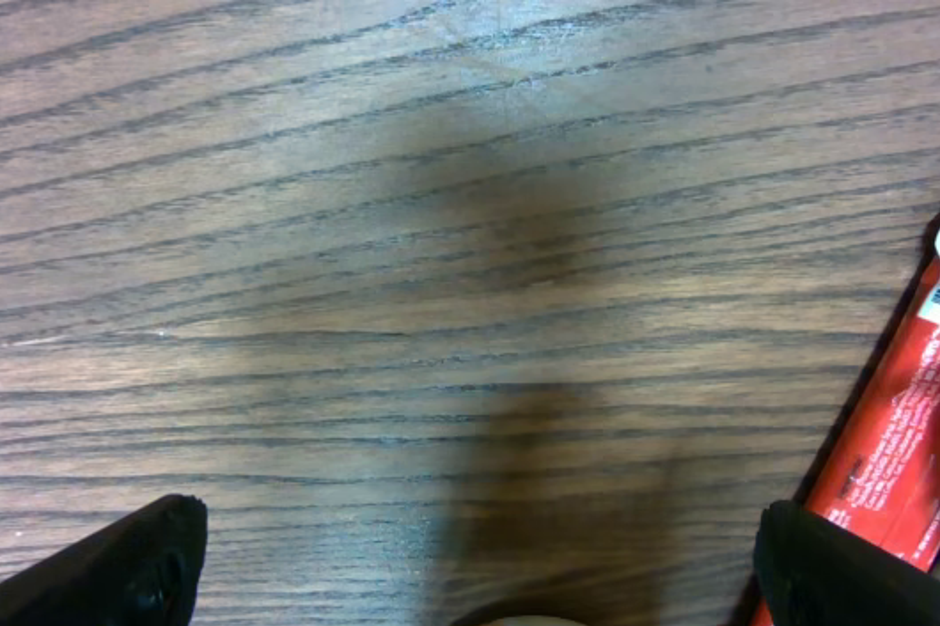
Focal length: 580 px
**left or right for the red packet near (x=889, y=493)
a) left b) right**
b

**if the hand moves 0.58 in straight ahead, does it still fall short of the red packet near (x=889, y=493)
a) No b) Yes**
b

